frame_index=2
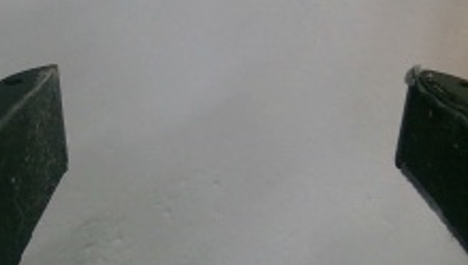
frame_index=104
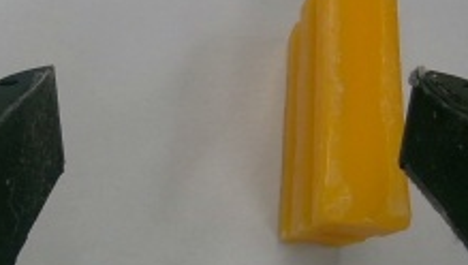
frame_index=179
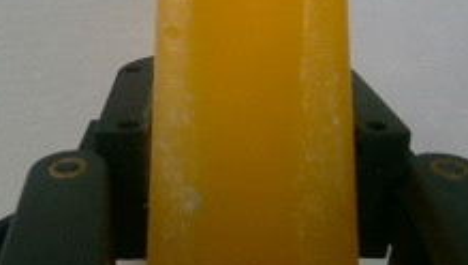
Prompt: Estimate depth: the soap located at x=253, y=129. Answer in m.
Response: 0.073 m

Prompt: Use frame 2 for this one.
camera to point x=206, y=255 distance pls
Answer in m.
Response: 0.149 m

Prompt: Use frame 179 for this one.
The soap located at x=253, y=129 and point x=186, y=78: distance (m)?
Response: 0.014 m

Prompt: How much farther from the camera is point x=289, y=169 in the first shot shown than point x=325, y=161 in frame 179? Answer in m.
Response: 0.095 m

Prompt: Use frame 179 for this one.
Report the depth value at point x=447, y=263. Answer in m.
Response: 0.064 m

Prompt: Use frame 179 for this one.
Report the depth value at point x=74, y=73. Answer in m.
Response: 0.131 m

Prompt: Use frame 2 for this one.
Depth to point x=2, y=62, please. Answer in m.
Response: 0.158 m

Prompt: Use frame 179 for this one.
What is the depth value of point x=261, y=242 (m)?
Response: 0.071 m

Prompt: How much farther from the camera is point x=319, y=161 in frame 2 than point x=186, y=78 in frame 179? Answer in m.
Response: 0.098 m

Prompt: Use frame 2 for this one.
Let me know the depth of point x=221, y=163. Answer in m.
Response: 0.163 m

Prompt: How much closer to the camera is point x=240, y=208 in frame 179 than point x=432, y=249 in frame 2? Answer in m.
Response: 0.098 m

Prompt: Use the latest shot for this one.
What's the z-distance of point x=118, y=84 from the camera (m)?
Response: 0.097 m

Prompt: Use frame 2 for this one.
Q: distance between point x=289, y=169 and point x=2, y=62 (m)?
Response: 0.109 m

